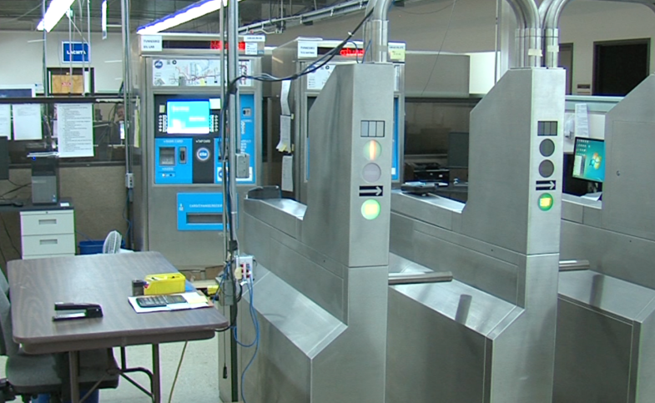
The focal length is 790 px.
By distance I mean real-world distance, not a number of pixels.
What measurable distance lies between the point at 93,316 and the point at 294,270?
74 cm

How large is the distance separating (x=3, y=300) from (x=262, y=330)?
1.00 m

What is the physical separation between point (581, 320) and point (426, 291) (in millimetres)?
667

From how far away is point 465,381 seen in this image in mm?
2917

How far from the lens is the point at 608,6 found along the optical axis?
898 centimetres

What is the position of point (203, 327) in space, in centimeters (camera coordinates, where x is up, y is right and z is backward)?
(-41, -40, -255)

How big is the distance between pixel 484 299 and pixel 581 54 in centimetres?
729

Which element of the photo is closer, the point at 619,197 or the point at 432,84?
the point at 619,197

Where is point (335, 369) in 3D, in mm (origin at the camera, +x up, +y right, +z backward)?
(-538, 27, -2519)

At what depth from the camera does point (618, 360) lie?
3.11 meters

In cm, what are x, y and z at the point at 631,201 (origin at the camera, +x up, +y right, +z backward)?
(0, 118, -305)

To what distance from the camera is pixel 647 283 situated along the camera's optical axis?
3.02 metres

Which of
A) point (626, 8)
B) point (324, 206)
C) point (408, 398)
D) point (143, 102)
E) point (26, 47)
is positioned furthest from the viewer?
point (26, 47)

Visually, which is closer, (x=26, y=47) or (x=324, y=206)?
(x=324, y=206)

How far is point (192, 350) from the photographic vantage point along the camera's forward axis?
464 centimetres

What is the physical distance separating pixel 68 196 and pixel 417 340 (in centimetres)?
377

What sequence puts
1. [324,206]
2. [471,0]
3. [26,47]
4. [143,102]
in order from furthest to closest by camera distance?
[26,47] > [471,0] > [143,102] > [324,206]

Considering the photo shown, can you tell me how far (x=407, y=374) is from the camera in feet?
11.2

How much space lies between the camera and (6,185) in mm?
5922

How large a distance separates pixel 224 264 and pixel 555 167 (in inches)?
49.4

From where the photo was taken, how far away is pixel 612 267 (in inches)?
126

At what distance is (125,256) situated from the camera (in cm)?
381

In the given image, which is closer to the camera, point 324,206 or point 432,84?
point 324,206
